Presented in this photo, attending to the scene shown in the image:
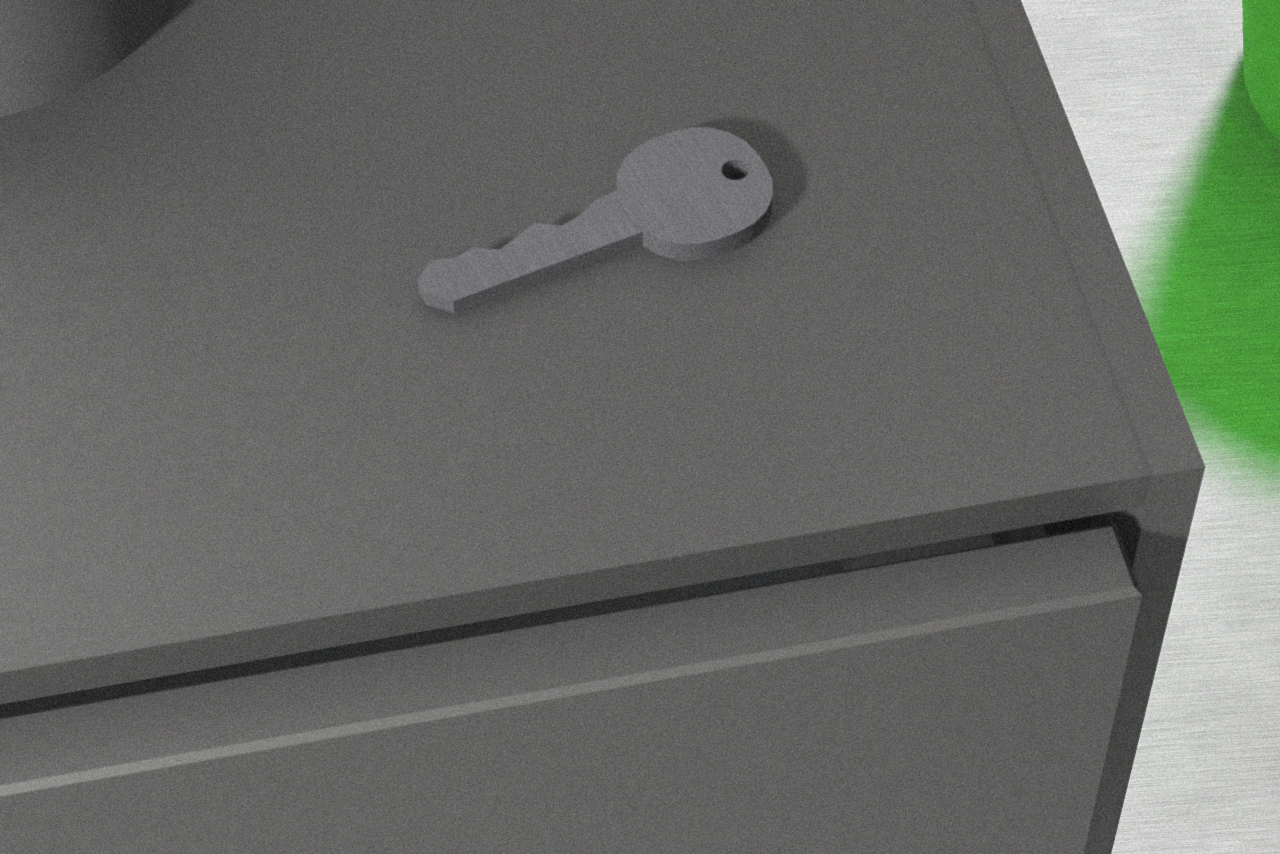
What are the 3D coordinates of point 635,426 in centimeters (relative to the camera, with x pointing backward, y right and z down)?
(-37.6, -0.1, 0.0)

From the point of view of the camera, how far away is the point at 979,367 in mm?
381

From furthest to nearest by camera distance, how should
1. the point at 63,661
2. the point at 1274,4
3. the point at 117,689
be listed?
the point at 1274,4 > the point at 117,689 > the point at 63,661

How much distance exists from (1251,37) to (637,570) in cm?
51.7

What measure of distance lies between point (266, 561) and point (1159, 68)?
1.822 feet

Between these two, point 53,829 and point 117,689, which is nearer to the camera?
point 53,829

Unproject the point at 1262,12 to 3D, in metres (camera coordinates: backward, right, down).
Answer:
(-0.807, 0.182, -0.121)

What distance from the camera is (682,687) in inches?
14.41

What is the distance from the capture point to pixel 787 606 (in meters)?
0.369

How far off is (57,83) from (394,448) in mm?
86

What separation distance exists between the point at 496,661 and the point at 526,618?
177 mm

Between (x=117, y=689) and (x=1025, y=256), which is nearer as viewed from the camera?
(x=1025, y=256)

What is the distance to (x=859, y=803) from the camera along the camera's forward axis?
40.1 centimetres

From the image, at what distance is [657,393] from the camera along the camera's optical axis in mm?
379

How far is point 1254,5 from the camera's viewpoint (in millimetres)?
812

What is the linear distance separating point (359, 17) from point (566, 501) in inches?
3.86

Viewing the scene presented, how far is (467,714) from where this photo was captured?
0.361 m

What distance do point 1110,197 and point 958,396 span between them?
46.6cm

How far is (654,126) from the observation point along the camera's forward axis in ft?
1.344

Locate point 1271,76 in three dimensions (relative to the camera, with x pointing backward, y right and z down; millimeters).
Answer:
(-823, 189, -105)

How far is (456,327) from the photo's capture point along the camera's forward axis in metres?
0.387

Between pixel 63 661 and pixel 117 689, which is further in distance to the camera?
pixel 117 689

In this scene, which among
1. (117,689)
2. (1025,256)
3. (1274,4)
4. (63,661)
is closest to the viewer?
(63,661)
